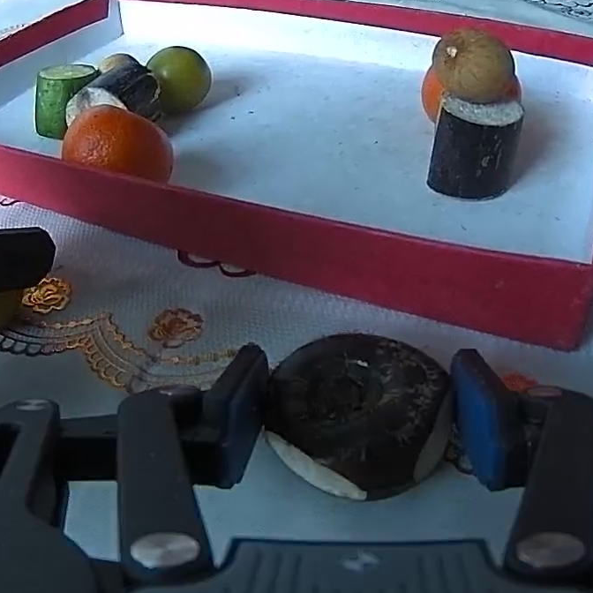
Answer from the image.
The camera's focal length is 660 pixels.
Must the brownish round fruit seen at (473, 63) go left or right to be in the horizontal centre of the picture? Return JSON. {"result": "left"}
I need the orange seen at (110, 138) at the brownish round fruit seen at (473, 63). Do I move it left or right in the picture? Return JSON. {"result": "right"}
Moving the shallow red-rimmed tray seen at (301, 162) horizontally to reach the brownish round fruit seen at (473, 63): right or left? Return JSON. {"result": "right"}
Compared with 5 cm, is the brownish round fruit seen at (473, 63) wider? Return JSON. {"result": false}
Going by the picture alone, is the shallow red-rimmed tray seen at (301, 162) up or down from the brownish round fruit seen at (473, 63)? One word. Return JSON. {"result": "down"}
